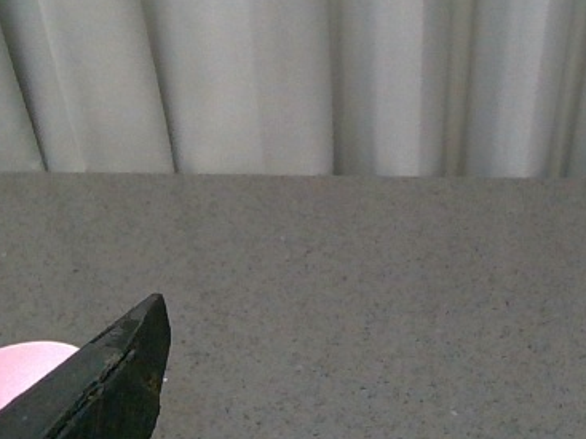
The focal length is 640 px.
<question>Quick one: depth of pixel [487, 160]?</question>
<answer>Pixel [487, 160] sits about 27.2 inches away.</answer>
<question>Find the distance between pixel [11, 235] and pixel [98, 48].</question>
<answer>About 7.7 inches apart.</answer>
<question>Estimate the true distance between pixel [79, 144] and pixel [487, 160].</question>
<answer>Roughly 17.5 inches in a straight line.</answer>
